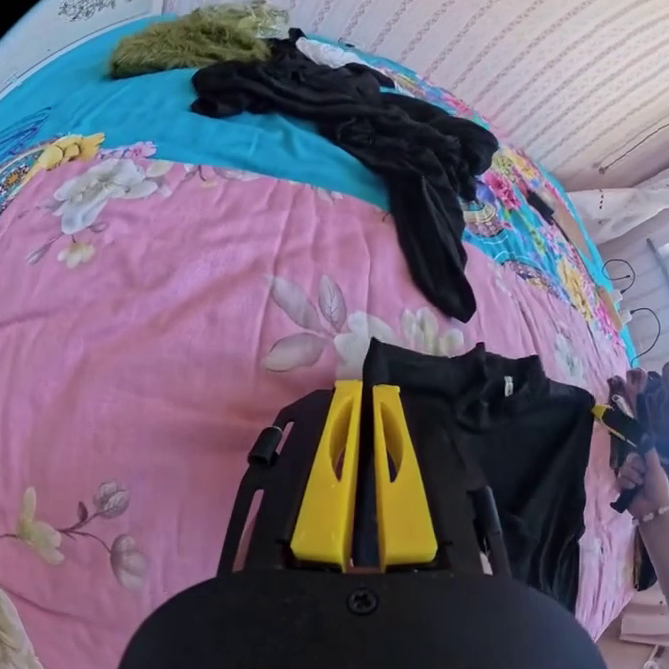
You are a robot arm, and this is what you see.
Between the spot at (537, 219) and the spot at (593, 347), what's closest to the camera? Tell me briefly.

The spot at (593, 347), by the look of it.

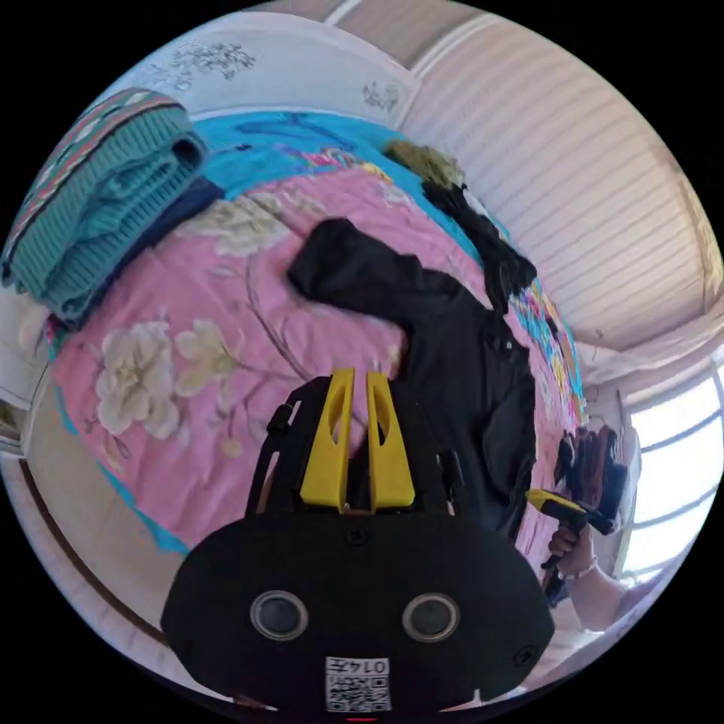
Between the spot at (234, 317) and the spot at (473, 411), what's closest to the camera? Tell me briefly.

The spot at (234, 317), by the look of it.

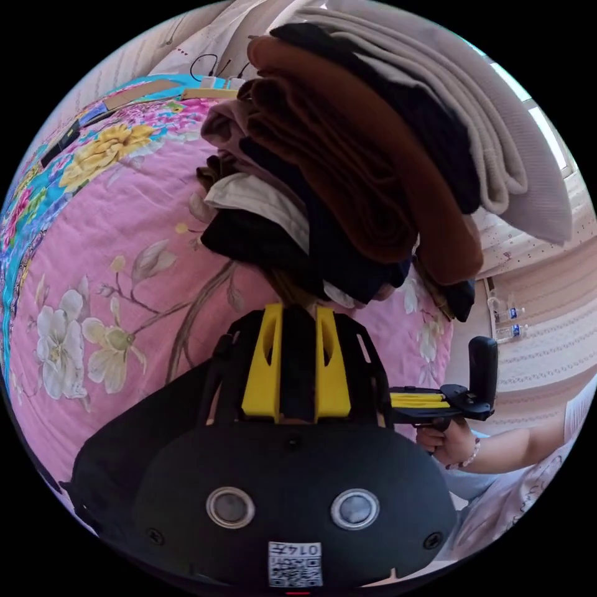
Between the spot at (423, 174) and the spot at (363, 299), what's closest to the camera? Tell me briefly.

The spot at (423, 174), by the look of it.

